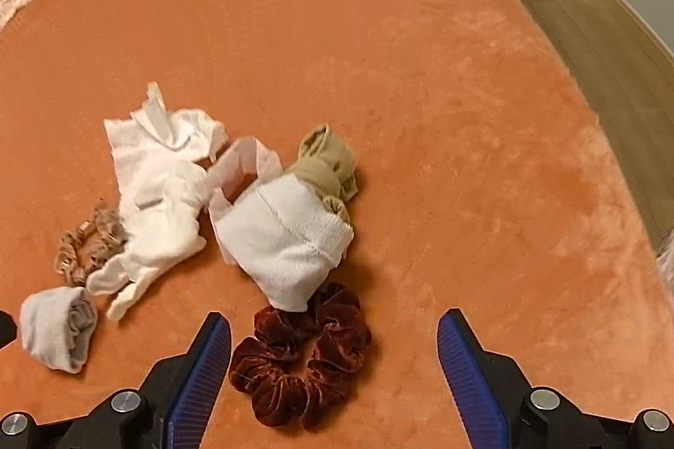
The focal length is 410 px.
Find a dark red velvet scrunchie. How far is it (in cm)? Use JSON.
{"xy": [302, 361], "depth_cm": 22.3}
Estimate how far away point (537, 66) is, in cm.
33.3
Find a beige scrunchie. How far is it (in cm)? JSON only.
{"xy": [88, 244], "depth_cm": 31.3}
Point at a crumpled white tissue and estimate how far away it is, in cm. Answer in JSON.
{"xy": [155, 183], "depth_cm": 30.4}
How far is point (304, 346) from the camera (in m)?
0.23
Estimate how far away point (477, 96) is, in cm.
32.0
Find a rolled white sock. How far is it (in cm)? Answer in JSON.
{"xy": [57, 327], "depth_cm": 23.5}
